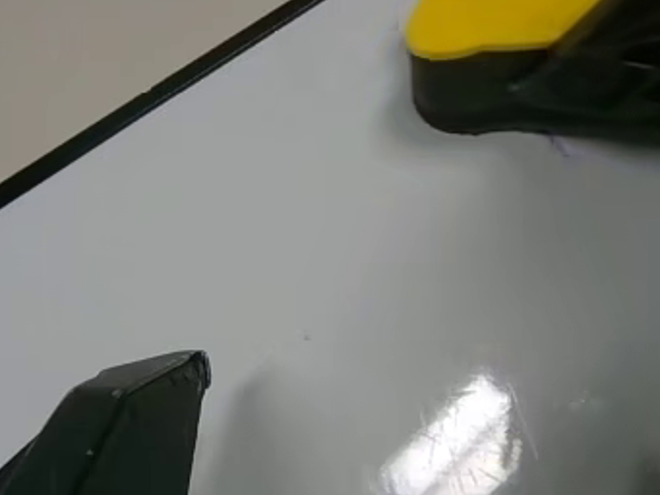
The range from the camera to the spot at pixel (293, 296) is 0.13 meters.
The spot at pixel (355, 24) appears at a camera distance of 0.17 meters.
Checking the spot at pixel (496, 426) against the spot at pixel (93, 234), the farther from the camera turns out to be the spot at pixel (93, 234).
Of the spot at pixel (540, 416) and the spot at pixel (347, 132), nearest the camera position is the spot at pixel (540, 416).
The depth at the spot at pixel (150, 153) is 0.16 meters.
A straight line from the spot at pixel (355, 24) to the spot at pixel (293, 296) would be 0.07 meters long.
